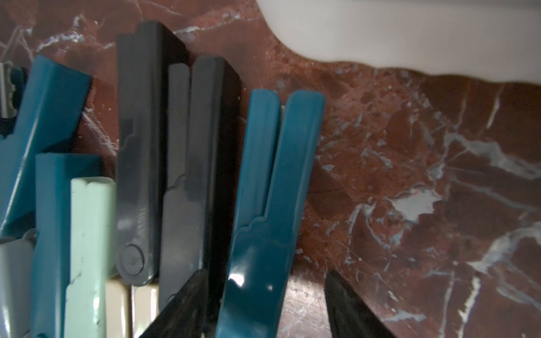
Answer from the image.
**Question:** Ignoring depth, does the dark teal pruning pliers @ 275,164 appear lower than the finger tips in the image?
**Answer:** No.

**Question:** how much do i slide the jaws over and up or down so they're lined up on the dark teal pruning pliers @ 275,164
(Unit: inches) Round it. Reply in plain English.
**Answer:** The sideways and vertical offset from the gripper's axis to the dark teal pruning pliers @ 275,164 is 0 inches to the right and 2 inches up.

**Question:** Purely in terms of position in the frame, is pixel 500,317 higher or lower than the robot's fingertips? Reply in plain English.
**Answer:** In the frame, pixel 500,317 appears lower than the robot's fingertips.

